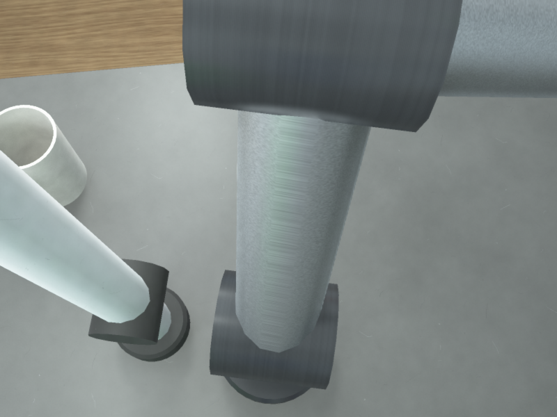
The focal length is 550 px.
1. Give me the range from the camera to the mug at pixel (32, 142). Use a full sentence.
Looking through the camera, the mug at pixel (32, 142) is about 66.3 cm away.
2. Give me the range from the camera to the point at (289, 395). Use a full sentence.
Looking through the camera, the point at (289, 395) is about 57.3 cm away.
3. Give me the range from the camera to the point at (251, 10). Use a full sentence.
Looking through the camera, the point at (251, 10) is about 20.3 cm away.
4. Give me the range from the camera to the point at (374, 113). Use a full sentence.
Looking through the camera, the point at (374, 113) is about 23.1 cm away.
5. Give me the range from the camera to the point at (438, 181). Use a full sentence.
Looking through the camera, the point at (438, 181) is about 70.5 cm away.
